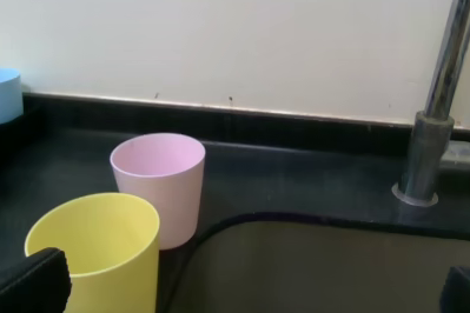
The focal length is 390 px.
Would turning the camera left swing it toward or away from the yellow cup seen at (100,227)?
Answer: toward
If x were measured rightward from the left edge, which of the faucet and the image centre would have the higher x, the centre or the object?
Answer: the object
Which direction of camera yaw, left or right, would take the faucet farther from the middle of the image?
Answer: left
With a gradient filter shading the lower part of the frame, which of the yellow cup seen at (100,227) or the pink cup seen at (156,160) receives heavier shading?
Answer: the yellow cup
